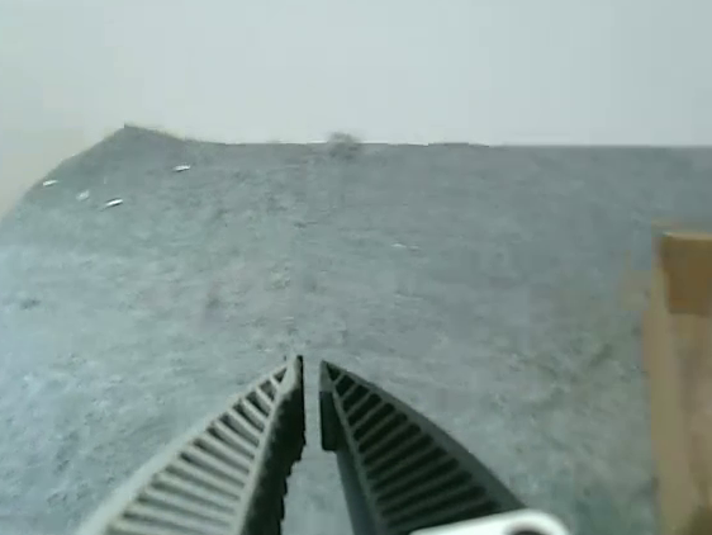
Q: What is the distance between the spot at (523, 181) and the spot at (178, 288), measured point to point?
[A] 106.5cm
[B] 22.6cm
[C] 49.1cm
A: [B] 22.6cm
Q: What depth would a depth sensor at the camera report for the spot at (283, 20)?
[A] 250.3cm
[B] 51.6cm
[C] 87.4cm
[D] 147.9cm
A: [B] 51.6cm
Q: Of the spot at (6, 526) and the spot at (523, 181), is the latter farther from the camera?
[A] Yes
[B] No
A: [A] Yes
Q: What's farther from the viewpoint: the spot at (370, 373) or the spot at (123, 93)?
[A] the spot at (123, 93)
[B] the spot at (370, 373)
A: [A] the spot at (123, 93)
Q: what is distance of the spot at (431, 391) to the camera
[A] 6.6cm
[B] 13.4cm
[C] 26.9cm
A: [C] 26.9cm
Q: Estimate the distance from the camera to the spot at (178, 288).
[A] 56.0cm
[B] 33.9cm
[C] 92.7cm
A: [B] 33.9cm
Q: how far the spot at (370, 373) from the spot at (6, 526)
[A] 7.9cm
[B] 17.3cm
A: [B] 17.3cm
